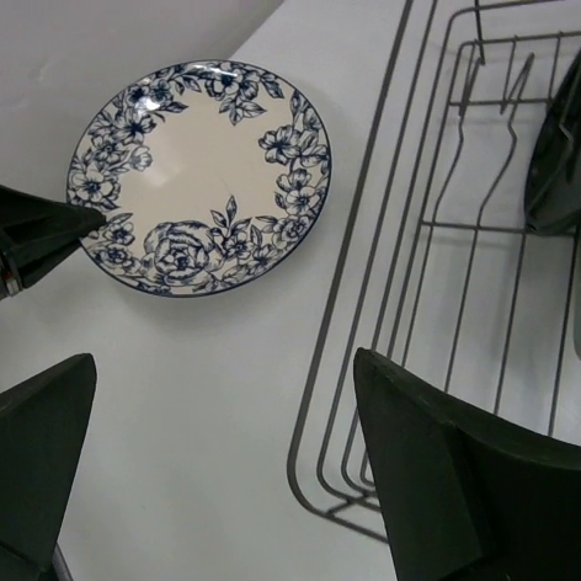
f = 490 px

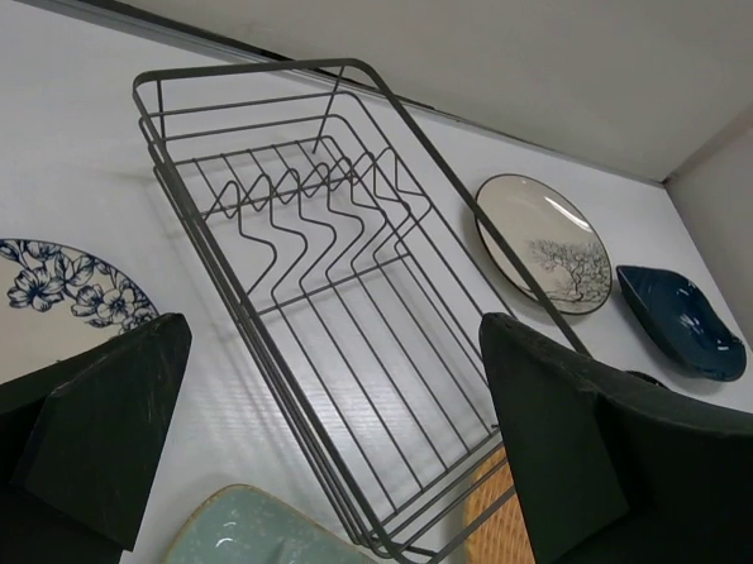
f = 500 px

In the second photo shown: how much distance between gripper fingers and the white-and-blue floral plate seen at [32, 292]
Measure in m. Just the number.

0.316

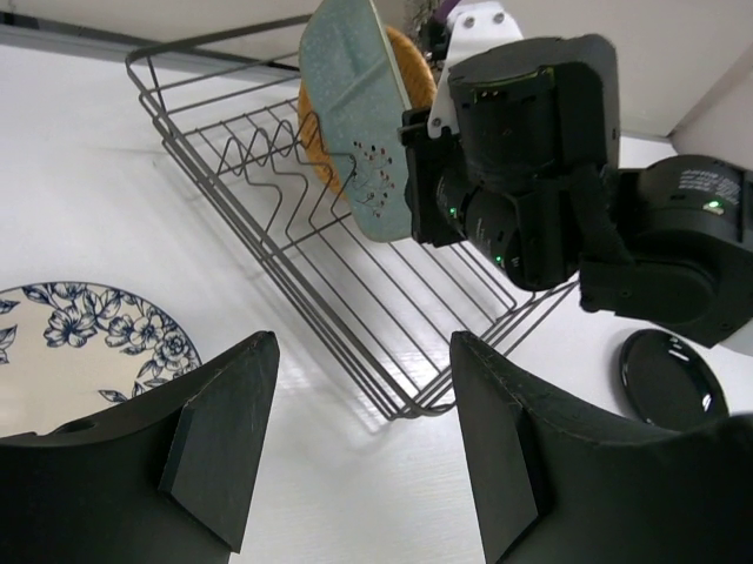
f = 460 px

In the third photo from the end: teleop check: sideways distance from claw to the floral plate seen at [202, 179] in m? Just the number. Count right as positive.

-0.025

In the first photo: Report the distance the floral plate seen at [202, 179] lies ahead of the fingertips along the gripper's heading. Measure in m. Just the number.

0.246

